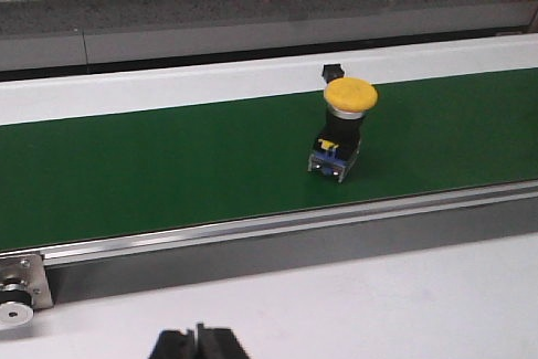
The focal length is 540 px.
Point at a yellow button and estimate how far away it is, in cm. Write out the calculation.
Position in the image: (350, 94)
Edge pixels: (324, 94), (377, 94)
Size in pixels = 377 - 324 = 53 px
Real size ≈ 3.6 cm
Depth = focal length × real size / size in pixels = 540 × 3.6 / 53 = 36.7 cm
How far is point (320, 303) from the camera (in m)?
0.441
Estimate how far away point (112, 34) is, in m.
0.630
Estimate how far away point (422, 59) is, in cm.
68.1
